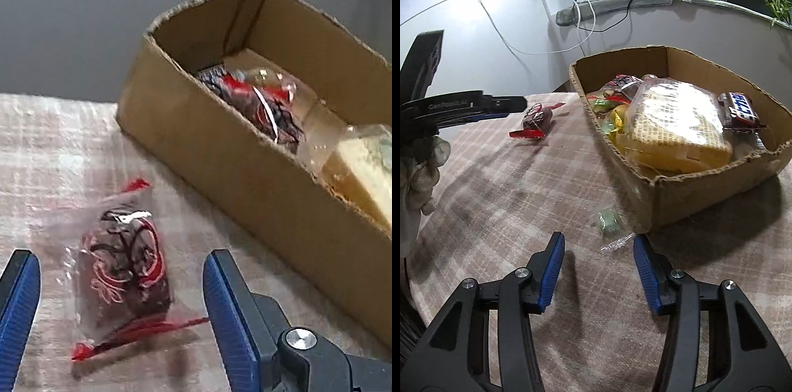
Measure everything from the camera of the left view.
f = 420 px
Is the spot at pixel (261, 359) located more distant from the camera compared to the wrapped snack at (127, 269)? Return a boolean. False
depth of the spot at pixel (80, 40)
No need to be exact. Approximately 60cm.
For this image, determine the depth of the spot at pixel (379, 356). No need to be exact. Approximately 20cm.
